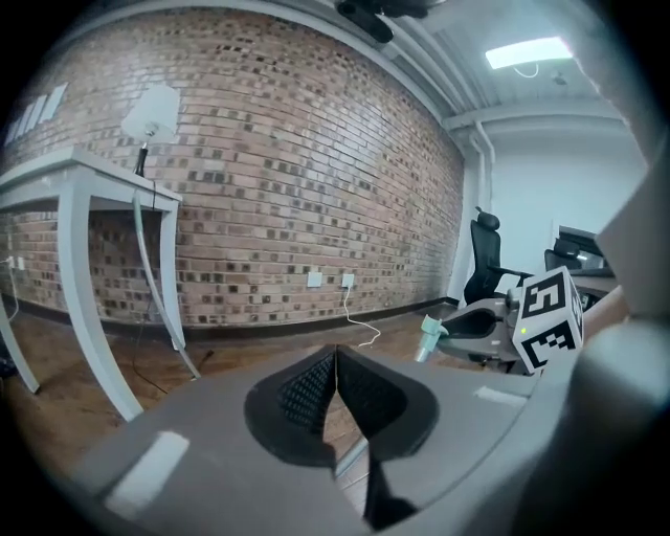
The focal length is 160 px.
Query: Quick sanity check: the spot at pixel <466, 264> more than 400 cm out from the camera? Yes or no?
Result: no
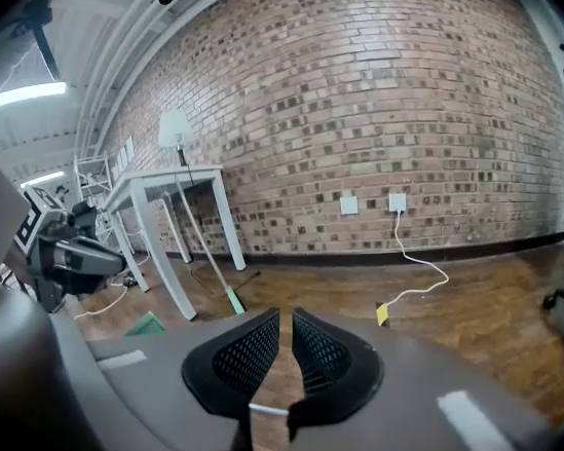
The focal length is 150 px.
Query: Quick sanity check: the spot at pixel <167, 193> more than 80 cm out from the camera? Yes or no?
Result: yes
